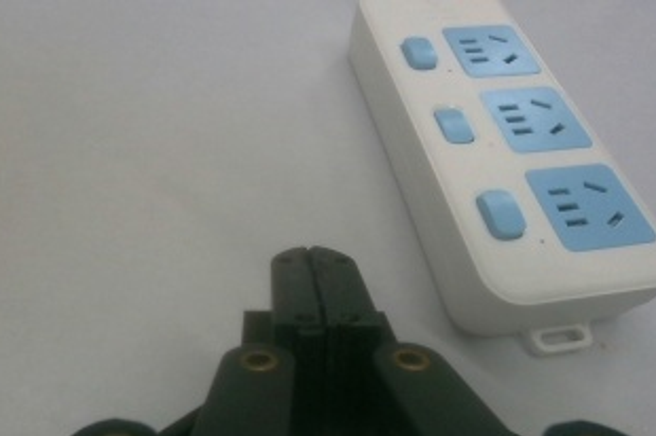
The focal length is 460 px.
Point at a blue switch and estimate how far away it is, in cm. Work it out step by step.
Position in the image: (498, 206)
Edge pixels: (489, 190), (513, 237)
Size in pixels = sqrt((513 - 489)**2 + (237 - 190)**2) = 53 px
Real size ~ 1.8 cm
Distance = focal length * real size / size in pixels = 460 * 1.8 / 53 = 15.6 cm
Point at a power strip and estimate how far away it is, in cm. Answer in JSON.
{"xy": [551, 252], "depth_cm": 14.6}
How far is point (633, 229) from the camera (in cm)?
15.2
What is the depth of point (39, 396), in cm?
14.5
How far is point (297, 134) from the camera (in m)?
0.207
